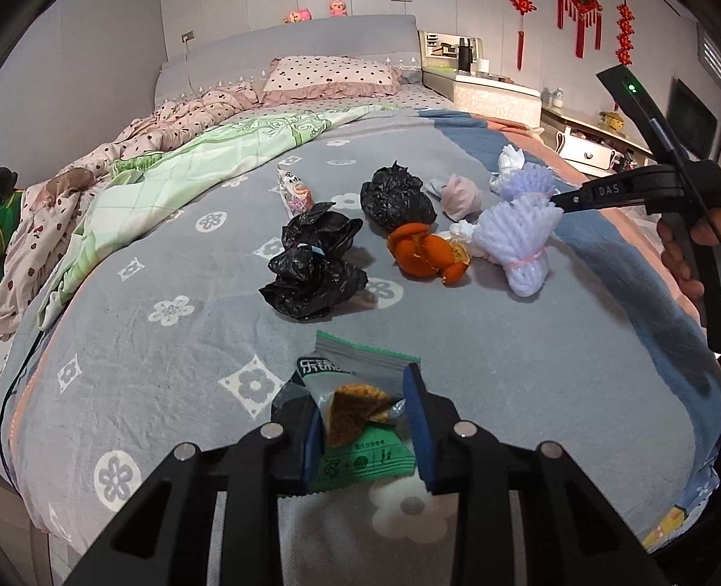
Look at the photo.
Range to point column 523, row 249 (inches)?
7.5 inches

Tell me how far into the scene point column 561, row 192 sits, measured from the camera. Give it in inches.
13.2 inches

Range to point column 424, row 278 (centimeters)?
24.0 centimeters

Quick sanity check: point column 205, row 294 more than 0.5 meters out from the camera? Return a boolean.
false

